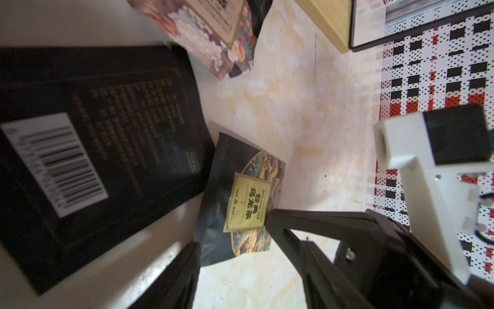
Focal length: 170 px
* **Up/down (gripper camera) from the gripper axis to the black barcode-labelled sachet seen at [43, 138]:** up
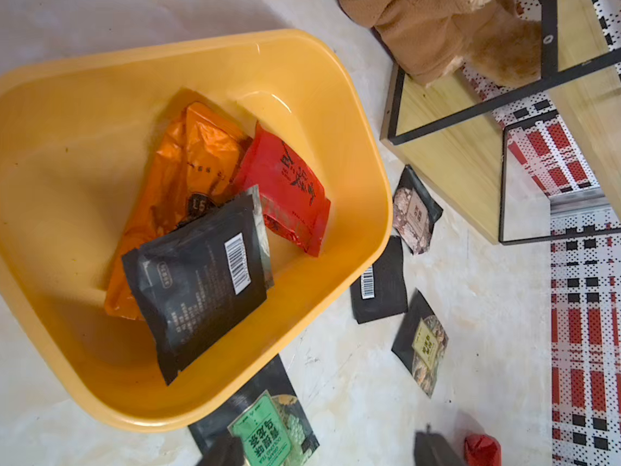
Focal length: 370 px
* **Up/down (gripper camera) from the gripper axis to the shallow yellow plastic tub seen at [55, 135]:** up
